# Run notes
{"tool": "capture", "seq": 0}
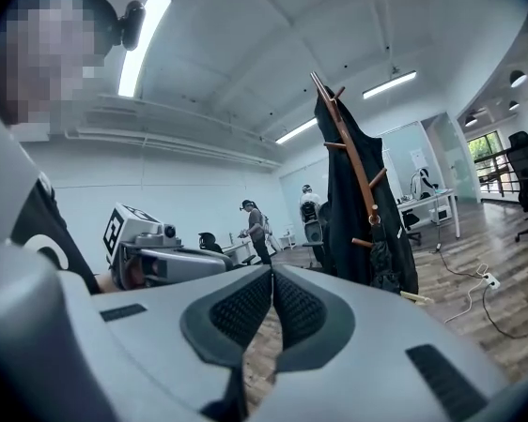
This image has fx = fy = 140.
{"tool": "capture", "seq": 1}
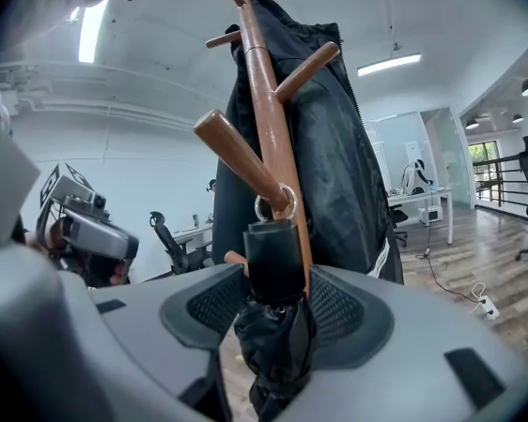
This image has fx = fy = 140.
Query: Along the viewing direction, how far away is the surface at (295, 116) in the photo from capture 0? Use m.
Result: 3.17m
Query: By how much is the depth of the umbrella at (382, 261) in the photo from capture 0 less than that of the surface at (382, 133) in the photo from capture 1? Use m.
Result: 1.99m
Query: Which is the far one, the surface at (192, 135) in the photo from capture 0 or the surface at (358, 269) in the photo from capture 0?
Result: the surface at (192, 135) in the photo from capture 0
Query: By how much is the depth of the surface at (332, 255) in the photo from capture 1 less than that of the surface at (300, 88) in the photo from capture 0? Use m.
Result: 2.36m
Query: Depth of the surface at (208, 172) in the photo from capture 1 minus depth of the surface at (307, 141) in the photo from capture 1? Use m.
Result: 2.92m
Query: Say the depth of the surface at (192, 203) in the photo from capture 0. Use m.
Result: 2.65m
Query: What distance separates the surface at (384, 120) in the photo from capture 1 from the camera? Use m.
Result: 2.21m
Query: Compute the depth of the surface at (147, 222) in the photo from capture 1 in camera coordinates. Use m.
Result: 2.01m
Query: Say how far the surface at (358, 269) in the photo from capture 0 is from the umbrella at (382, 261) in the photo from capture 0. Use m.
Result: 0.17m
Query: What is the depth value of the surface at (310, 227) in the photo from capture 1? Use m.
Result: 0.13m
